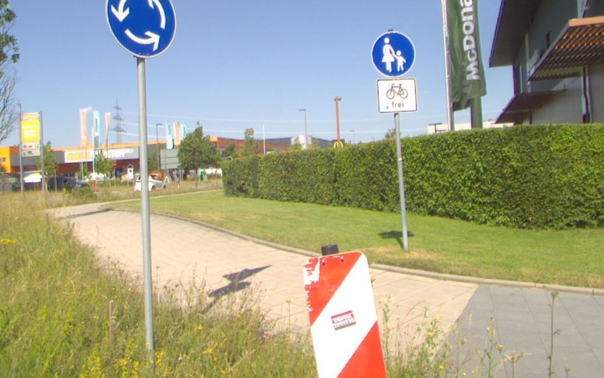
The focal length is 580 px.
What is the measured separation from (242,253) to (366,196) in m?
6.55

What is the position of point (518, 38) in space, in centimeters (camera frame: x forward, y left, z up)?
(4053, -1420, 966)

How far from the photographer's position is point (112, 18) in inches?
158

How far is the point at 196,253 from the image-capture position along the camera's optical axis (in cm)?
899

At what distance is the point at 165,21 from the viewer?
4.30 meters

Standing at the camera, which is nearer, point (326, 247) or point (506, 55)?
point (326, 247)

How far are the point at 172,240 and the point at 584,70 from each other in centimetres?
1684

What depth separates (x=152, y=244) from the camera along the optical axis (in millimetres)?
10012

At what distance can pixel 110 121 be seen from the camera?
242ft

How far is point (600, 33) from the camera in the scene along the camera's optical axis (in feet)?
50.1

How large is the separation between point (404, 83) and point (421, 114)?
18.4 inches

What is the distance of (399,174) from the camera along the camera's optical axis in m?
13.4

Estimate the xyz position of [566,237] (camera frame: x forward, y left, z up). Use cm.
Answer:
(958, -401, -70)

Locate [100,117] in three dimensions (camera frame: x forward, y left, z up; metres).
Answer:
(71.12, 25.58, 8.68)

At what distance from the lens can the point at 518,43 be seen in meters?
42.1

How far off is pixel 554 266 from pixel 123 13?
5.60 meters

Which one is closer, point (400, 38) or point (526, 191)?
point (400, 38)

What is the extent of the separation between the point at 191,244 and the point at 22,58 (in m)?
7.47

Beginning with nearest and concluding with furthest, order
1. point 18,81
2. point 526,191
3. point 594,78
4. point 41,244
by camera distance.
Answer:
point 41,244 < point 526,191 < point 18,81 < point 594,78

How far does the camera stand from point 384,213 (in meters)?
13.8

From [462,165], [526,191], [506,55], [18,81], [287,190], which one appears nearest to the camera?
[526,191]

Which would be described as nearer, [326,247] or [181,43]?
[181,43]

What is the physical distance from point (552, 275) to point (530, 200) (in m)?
3.82
